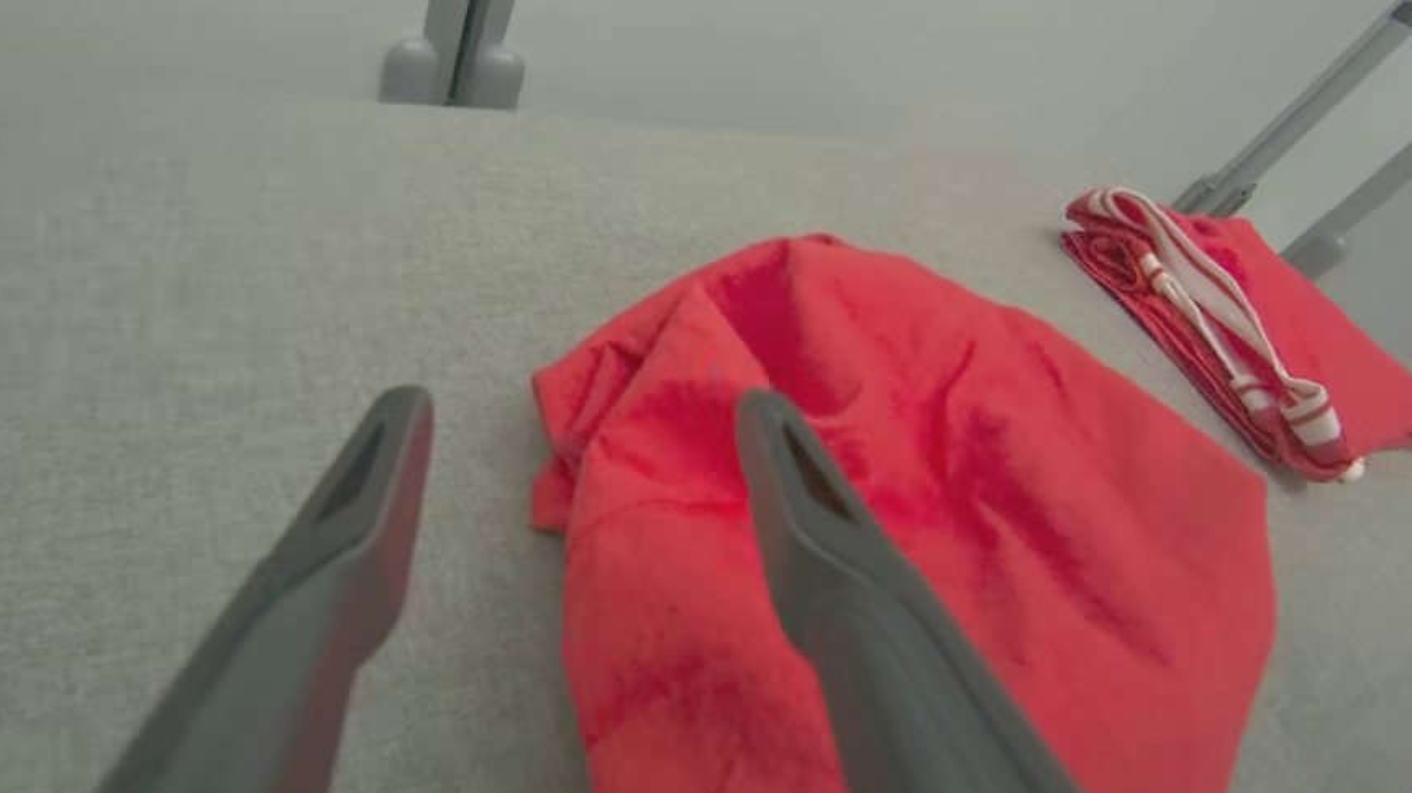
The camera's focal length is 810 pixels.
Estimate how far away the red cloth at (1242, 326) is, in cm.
36.8
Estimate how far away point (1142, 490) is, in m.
0.17
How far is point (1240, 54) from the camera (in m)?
0.94
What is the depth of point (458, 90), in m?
0.64
